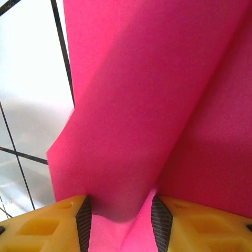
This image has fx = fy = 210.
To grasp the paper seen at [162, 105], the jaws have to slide right.
